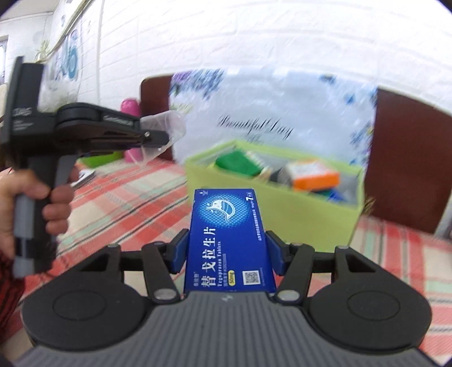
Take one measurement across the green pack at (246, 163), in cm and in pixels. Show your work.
Physical size ≈ 7.9 cm
Endpoints: (219, 156), (263, 168)
Size in the image = √((263 - 219)² + (168 - 156)²) = 46 px
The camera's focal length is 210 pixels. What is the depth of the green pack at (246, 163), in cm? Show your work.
Depth = focal length · physical size / size in the image = 210 · 7.9 / 46 = 36.1 cm
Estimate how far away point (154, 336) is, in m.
0.038
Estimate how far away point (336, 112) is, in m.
0.318
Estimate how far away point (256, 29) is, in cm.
34.8
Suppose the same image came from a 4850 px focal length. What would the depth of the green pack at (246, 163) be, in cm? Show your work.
Depth = focal length · physical size / size in the image = 4850 · 7.9 / 46 = 832.9 cm
